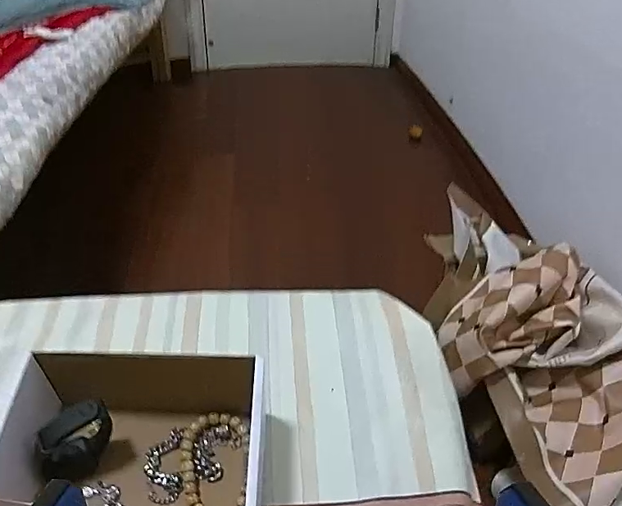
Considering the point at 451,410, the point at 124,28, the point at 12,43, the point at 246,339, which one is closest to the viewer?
the point at 451,410

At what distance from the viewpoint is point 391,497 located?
12.80 inches

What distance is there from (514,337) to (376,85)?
1.703m

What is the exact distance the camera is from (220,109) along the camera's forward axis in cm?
192.6

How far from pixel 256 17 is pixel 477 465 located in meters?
2.083

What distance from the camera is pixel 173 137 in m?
1.734

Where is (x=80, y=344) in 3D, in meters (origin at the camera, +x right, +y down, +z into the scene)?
(-0.213, 0.079, 0.428)

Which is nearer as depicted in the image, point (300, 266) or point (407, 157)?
point (300, 266)

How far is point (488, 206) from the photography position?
1.434m

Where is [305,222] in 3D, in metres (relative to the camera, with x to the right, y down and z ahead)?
(-0.015, -0.081, 1.340)

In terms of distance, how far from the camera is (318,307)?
465 millimetres

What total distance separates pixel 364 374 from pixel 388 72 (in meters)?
2.182

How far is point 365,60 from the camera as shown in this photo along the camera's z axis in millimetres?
2360

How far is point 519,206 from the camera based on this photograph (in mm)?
1280

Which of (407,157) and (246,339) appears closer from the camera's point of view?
(246,339)

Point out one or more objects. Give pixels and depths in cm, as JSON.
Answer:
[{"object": "checked cloth", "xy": [564, 359], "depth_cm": 69.4}, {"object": "striped cloth", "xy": [342, 376], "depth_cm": 40.6}]

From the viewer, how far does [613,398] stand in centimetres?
63.8

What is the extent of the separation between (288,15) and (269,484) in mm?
2249
